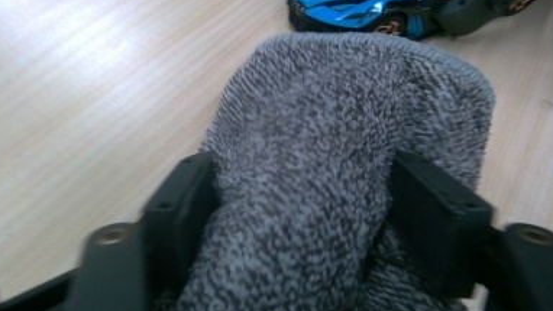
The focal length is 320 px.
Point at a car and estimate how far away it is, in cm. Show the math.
Pixel: (414, 9)
Edges: (290, 10), (520, 10)
Span in pixels = 520 − 290 = 230 px
Actual span ≈ 11.5 cm
Depth = focal length × actual span ÷ span in pixels = 320 × 11.5 ÷ 230 = 16.0 cm
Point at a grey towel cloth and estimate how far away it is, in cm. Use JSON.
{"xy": [338, 99], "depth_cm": 9.1}
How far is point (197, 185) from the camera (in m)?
0.081
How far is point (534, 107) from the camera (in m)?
0.145
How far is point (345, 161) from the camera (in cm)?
8.2
